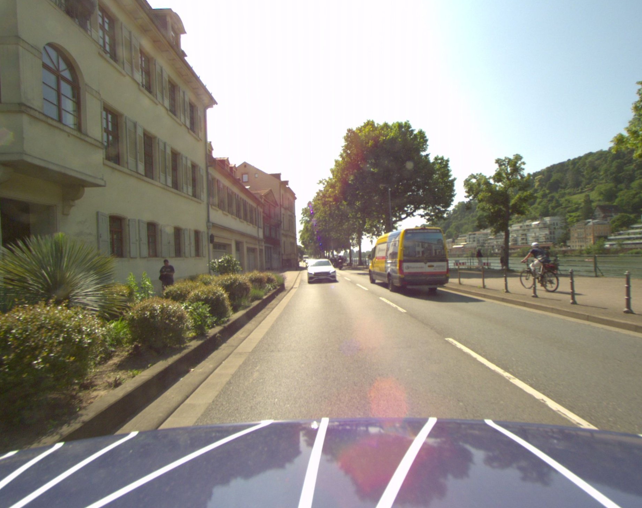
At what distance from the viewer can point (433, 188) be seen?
31161 millimetres

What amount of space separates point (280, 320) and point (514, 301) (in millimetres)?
7287

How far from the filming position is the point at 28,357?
2618mm

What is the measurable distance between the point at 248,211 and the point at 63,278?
88.8 feet

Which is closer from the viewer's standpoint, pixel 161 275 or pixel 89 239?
pixel 89 239

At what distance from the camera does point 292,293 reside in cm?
1538

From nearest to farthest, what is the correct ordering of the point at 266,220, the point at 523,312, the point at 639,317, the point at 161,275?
the point at 639,317 → the point at 523,312 → the point at 161,275 → the point at 266,220

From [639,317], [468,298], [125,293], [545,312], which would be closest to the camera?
[125,293]

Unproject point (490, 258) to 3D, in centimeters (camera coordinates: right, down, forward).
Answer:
(1285, 35, 2377)

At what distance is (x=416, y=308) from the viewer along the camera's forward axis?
32.2 feet

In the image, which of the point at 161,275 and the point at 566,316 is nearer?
the point at 566,316

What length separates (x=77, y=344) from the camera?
3.03m

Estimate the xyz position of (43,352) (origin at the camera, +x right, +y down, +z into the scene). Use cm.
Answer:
(-238, 85, 275)

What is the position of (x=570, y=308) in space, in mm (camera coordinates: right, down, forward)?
(6476, 1409, 8094)

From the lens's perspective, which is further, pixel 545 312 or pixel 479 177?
pixel 479 177

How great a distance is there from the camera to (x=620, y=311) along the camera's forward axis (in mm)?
7678

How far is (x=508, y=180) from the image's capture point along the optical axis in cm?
2059

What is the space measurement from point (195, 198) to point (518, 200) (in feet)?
64.6

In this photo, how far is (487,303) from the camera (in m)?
10.4

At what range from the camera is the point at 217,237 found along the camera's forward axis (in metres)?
20.6

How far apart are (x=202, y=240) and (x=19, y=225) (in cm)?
968

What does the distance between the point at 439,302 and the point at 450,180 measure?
77.8ft

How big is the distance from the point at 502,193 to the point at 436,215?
719 cm
